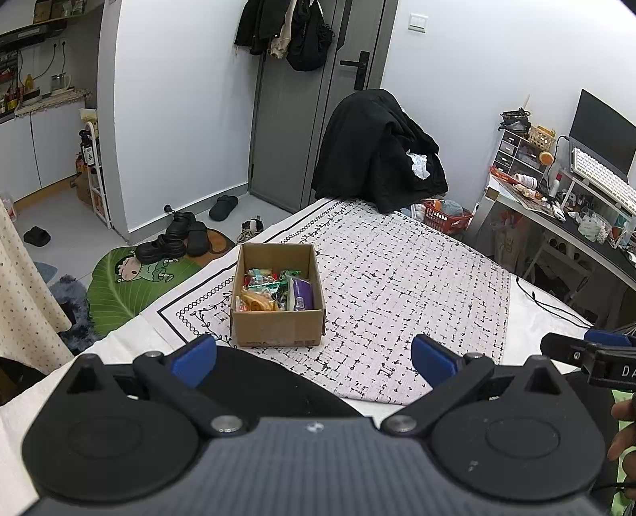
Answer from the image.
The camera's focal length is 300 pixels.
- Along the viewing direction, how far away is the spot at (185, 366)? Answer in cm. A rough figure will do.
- 10 cm
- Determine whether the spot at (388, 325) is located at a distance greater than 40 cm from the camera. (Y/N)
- Y
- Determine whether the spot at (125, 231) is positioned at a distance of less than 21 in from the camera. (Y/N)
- N
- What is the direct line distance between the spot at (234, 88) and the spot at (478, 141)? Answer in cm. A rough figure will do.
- 132 cm
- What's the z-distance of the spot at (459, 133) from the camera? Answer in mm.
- 1129 mm
